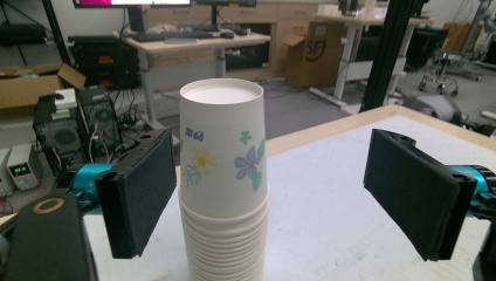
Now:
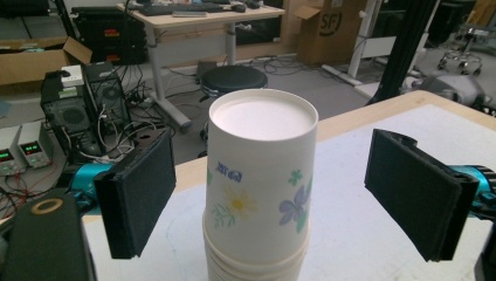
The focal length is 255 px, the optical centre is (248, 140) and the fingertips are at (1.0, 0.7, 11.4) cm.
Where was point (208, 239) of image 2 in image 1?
[182, 202]
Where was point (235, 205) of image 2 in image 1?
[200, 162]
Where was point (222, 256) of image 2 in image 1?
[192, 214]
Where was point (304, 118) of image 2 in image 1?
[254, 94]
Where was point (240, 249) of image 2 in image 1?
[206, 204]
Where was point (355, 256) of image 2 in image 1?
[323, 241]
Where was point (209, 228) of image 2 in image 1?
[183, 192]
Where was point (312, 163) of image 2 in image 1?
[261, 128]
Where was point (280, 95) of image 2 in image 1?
[239, 83]
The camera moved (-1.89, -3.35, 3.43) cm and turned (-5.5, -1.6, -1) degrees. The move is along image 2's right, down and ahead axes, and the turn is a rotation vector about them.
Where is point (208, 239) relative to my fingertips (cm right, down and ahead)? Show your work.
Same point in image 1: (182, 202)
Lens distortion: small
Without the rotation = (182, 202) rotated by (5.5, 1.6, 1) degrees = (190, 175)
Disparity in y = 175 - 239 = -64 px
Pixels from centre = 175 - 140 = 35 px
Depth = (focal length × move down - pixels from centre × move ahead) / disparity = (255 × (-3.35) - 35 × 3.43) / (-64) = (-854.25 - 120.05) / (-64) = -974.3 / (-64) = 15.2 cm
Right of the camera = (x - centre x) × depth / focal length = (208 - 248) × 15.2 / 255 = -2.4 cm
Down from the camera = (y - centre y) × depth / focal length = (239 - 140) × 15.2 / 255 = 5.9 cm
From the fingertips = (right, down, depth) - fingertips = (-2.4, 5.9, 15.2) - (1.0, 0.7, 11.4) = (-3.4, 5.2, 3.8) cm
Would closing now pinch that exact spot? no
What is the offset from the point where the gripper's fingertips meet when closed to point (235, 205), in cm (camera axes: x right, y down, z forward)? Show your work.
Same point in image 1: (200, 162)
Lens distortion: small
Without the rotation = (200, 162) rotated by (5.5, 1.6, 1) degrees = (207, 137)
Disparity in y = 137 - 205 = -68 px
Pixels from centre = 137 - 140 = -3 px
Depth = (focal length × move down - pixels from centre × move ahead) / disparity = (255 × (-3.35) - (-3) × 3.43) / (-68) = (-854.25 - (-10.29)) / (-68) = -843.96 / (-68) = 12.4 cm
Right of the camera = (x - centre x) × depth / focal length = (235 - 248) × 12.4 / 255 = -0.6 cm
Down from the camera = (y - centre y) × depth / focal length = (205 - 140) × 12.4 / 255 = 3.2 cm
From the fingertips = (right, down, depth) - fingertips = (-0.6, 3.2, 12.4) - (1.0, 0.7, 11.4) = (-1.6, 2.5, 1.0) cm
Would closing now pinch that exact spot? no
